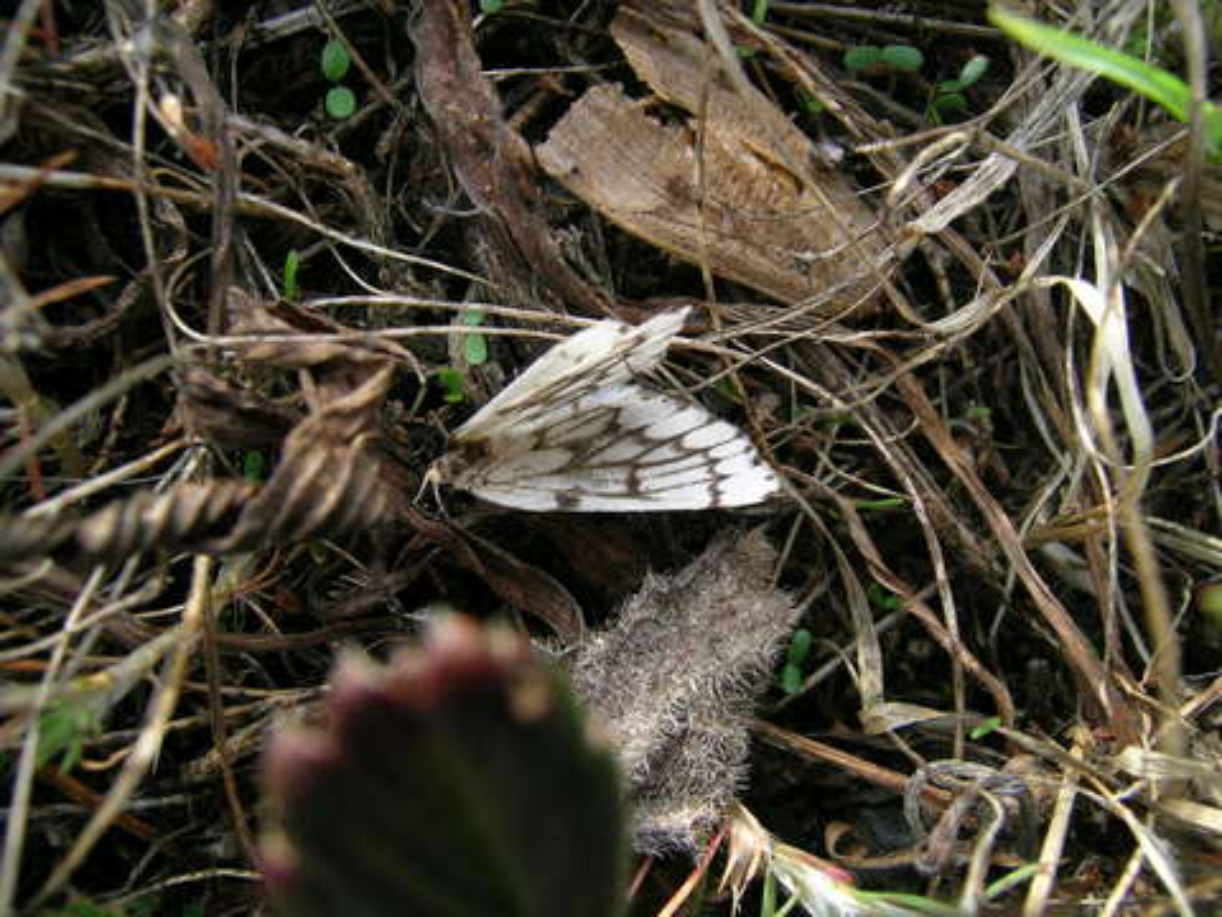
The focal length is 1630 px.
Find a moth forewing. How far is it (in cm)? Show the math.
Location: (604, 434)
Endpoints: (459, 429), (752, 444)
Size in pixels = √((752 − 459)² + (444 − 429)²) = 293 px
Actual size ≈ 1.6 cm
Depth = focal length × actual size / size in pixels = 1630 × 1.6 / 293 = 8.9 cm
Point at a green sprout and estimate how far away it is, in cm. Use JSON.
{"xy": [334, 75], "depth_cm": 9.2}
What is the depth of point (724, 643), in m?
0.088
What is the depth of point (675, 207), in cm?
9.3
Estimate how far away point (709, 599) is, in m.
0.090
